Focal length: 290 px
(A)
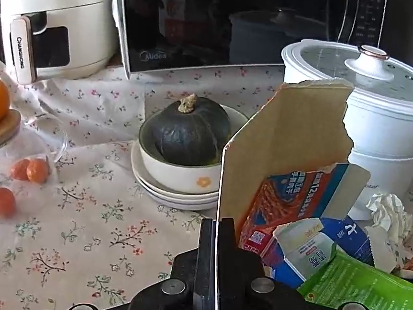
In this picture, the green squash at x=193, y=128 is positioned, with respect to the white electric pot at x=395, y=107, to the left.
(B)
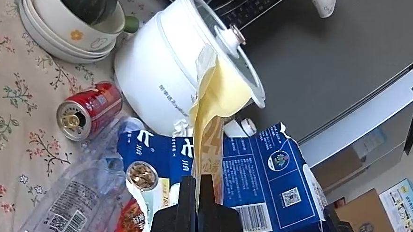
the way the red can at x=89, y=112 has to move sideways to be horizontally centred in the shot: right.
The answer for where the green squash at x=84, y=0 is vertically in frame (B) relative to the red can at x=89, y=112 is up.
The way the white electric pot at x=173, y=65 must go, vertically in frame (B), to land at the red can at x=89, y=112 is down.
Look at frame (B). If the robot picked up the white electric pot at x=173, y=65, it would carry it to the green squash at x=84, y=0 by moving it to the left in the frame.
